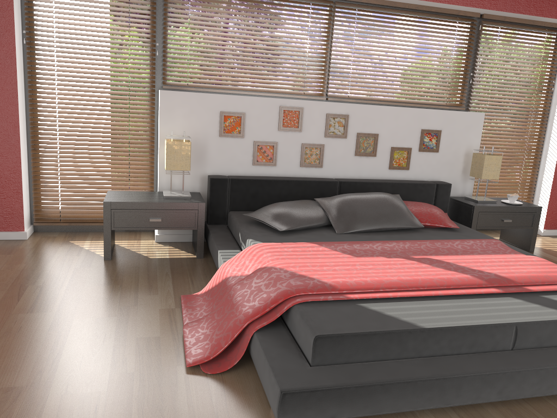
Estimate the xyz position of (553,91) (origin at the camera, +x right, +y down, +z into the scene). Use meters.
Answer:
(2.78, -1.19, 4.88)

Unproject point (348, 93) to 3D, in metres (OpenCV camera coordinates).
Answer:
(0.63, -1.03, 4.33)

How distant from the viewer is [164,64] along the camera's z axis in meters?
3.90

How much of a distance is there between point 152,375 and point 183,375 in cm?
13

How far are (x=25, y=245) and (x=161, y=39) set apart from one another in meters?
1.91

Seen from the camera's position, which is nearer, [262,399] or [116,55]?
[262,399]

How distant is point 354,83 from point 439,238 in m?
1.74

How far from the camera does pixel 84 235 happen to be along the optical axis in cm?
394

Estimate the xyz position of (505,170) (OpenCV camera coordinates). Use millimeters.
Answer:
(2366, -405, 5026)

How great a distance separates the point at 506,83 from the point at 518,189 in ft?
3.64

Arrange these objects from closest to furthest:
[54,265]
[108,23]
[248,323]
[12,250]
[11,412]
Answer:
[11,412], [248,323], [54,265], [12,250], [108,23]

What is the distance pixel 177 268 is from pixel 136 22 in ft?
6.56

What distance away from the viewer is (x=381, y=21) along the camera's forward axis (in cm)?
427

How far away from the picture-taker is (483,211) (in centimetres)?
413

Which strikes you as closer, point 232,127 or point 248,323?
point 248,323

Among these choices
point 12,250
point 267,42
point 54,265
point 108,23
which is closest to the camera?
point 54,265

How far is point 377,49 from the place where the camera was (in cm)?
433

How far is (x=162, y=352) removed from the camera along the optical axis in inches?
88.1

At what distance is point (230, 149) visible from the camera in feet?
12.8

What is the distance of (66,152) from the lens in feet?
12.6

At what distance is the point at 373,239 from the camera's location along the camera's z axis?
3.25m

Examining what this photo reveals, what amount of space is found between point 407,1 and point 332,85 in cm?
95

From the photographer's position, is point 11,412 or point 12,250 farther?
point 12,250
